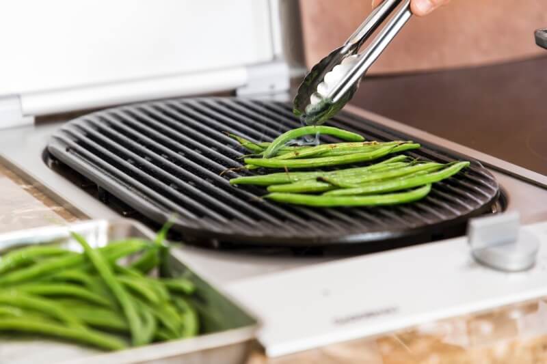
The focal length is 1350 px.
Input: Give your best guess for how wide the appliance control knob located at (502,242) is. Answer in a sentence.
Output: The appliance control knob located at (502,242) is approximately 42 mm in width.
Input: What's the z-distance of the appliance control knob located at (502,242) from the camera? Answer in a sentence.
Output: The camera is separated from the appliance control knob located at (502,242) by 773 mm.
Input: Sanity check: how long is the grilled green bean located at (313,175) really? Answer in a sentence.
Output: At full length, the grilled green bean located at (313,175) measures close to 113 mm.
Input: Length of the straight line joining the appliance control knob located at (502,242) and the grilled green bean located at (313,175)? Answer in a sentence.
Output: The grilled green bean located at (313,175) lies at a distance from the appliance control knob located at (502,242) of about 152 mm.
